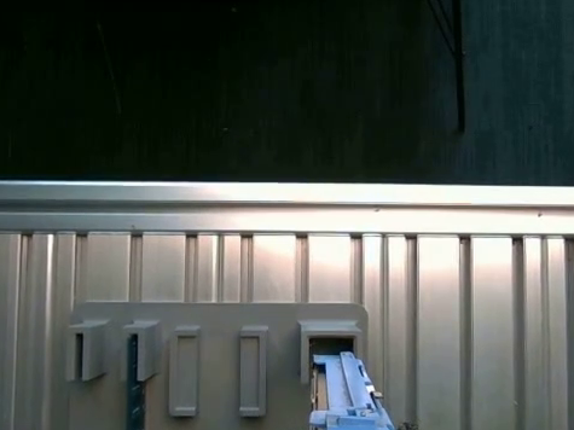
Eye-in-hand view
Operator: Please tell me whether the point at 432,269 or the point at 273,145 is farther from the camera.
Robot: point at 273,145
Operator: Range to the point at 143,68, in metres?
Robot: 1.216
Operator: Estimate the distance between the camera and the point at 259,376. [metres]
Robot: 0.322
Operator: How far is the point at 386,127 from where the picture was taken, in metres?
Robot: 1.168
